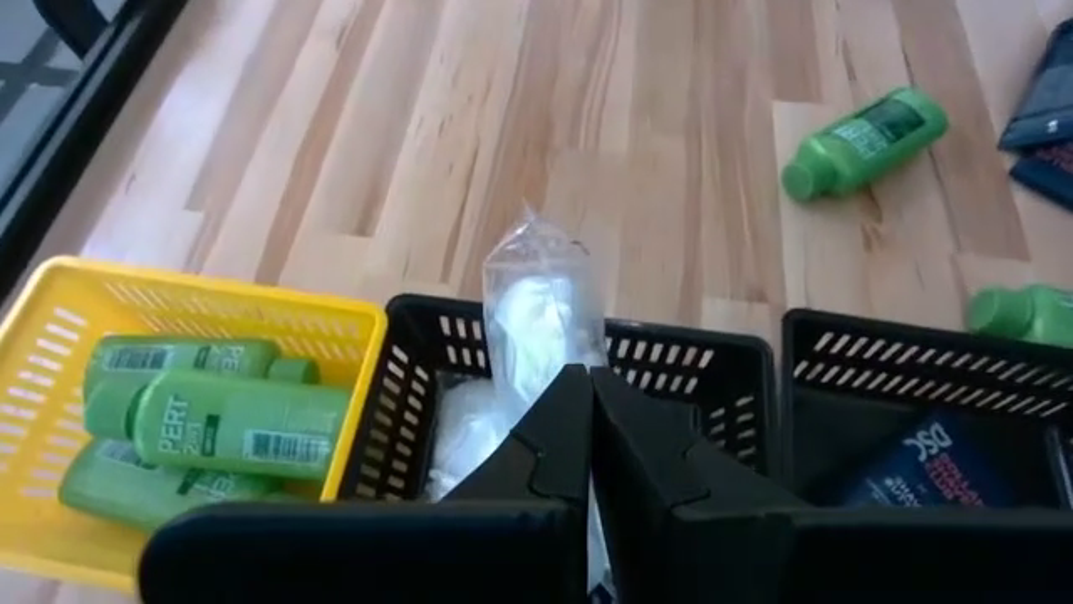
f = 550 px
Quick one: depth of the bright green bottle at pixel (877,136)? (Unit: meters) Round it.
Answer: 0.29 meters
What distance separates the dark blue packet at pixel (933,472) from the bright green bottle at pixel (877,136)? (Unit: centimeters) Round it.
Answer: 18 centimeters
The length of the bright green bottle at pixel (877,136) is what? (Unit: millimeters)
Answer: 99 millimeters
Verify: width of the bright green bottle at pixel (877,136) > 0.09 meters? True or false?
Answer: False
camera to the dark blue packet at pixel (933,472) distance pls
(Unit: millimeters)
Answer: 226 millimeters
